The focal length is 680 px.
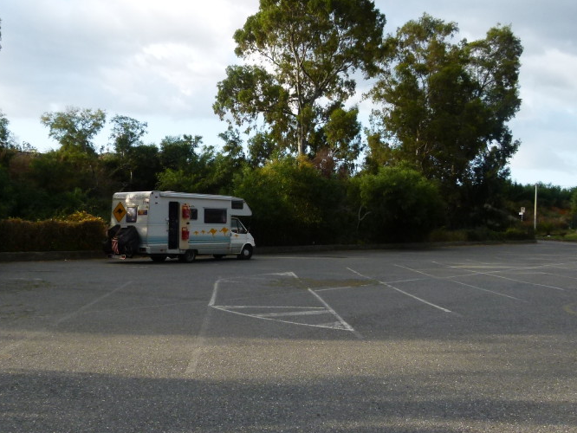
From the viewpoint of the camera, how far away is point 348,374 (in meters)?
7.58

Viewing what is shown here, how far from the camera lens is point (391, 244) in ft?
148

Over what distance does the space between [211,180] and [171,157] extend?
7074 mm

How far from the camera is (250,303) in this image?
45.9ft

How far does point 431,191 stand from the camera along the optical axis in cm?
4477

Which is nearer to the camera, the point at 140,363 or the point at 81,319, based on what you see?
the point at 140,363

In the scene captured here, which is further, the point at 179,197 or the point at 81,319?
the point at 179,197

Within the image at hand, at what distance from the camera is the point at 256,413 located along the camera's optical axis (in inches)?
234

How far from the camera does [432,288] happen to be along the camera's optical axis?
700 inches

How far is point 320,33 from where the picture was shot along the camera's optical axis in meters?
43.3

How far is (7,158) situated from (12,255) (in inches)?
663

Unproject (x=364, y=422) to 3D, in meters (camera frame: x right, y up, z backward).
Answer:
(0.63, -1.70, -5.74)

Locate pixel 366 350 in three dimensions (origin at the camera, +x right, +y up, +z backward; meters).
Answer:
(1.03, -1.76, -9.10)

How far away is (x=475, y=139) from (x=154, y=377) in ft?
162

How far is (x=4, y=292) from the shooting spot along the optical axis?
1500 cm

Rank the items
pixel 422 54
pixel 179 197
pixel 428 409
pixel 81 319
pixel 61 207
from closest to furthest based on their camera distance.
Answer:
pixel 428 409, pixel 81 319, pixel 179 197, pixel 61 207, pixel 422 54

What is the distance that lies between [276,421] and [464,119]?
49418 millimetres

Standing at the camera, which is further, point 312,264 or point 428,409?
point 312,264

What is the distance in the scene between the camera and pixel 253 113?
45.3m

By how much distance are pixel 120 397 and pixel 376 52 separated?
40807mm

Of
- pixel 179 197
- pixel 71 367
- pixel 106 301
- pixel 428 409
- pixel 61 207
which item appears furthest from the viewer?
pixel 61 207

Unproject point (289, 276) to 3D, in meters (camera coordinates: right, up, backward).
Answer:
(0.04, -1.79, -20.50)

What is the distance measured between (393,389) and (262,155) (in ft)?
140
